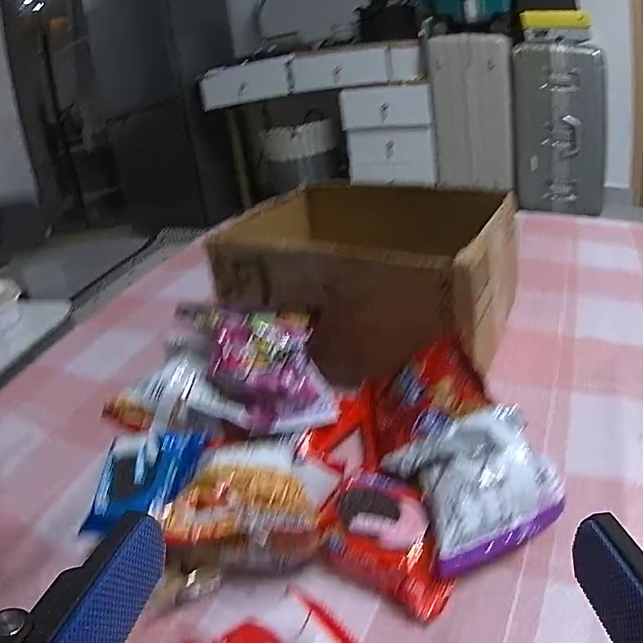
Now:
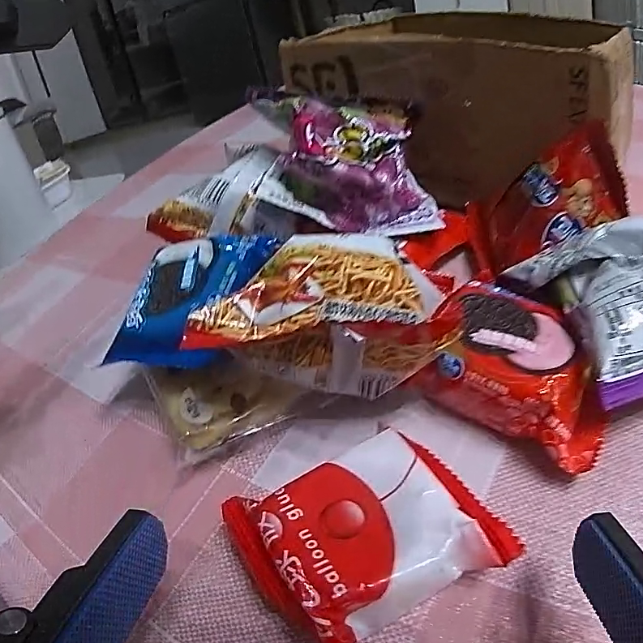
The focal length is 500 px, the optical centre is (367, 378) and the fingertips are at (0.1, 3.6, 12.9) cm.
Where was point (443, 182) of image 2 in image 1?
[343, 364]
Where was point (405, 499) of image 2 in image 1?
out of view
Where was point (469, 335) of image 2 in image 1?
[348, 522]
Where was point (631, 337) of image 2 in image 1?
[464, 523]
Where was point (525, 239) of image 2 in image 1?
[400, 428]
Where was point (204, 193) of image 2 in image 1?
[147, 390]
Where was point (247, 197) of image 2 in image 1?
[181, 397]
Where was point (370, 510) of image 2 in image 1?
out of view
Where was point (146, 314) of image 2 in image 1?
[109, 501]
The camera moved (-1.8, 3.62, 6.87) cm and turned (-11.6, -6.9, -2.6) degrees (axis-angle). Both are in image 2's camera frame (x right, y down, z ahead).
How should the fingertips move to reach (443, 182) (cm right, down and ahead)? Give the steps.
In image 1: (343, 364)
Lens distortion: too large to triangulate
Depth ≈ 27.7 cm
Right of the camera ≈ 4.5 cm
Down from the camera ≈ -11.7 cm
Offset = (right, down, depth) − fingertips = (4.5, -11.7, 27.7) − (0.1, 3.6, 12.9) = (4.4, -15.3, 14.8) cm
Between the fingers? no
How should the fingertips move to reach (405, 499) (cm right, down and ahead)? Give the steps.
In image 1: out of view, so can't triangulate
Depth ≈ 13.7 cm
Right of the camera = (x − centre x) × depth / focal length = (405 − 367) × 13.7 / 500 = 1.0 cm
Down from the camera = (y − centre y) × depth / focal length = (499 − 378) × 13.7 / 500 = 3.3 cm
Offset = (right, down, depth) − fingertips = (1.0, 3.3, 13.7) − (0.1, 3.6, 12.9) = (0.9, -0.3, 0.8) cm
Between the fingers? maybe
